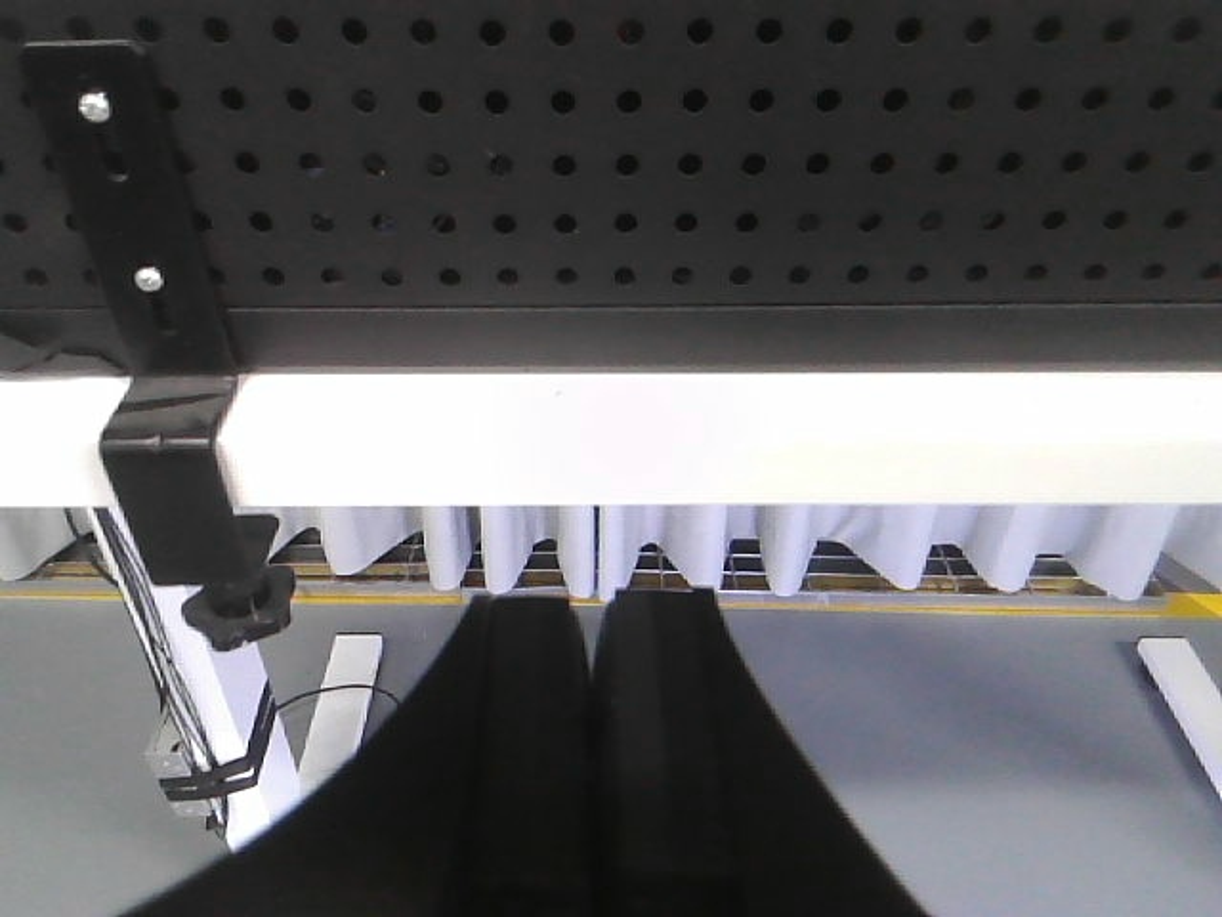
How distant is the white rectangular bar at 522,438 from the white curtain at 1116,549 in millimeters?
Around 1278mm.

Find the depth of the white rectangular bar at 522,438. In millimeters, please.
Around 272mm.

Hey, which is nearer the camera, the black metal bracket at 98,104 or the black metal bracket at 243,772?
The black metal bracket at 98,104.

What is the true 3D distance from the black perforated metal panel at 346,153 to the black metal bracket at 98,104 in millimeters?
Around 59mm.

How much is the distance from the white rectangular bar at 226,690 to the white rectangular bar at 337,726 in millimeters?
Around 433mm.

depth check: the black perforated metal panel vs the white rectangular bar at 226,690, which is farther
The white rectangular bar.

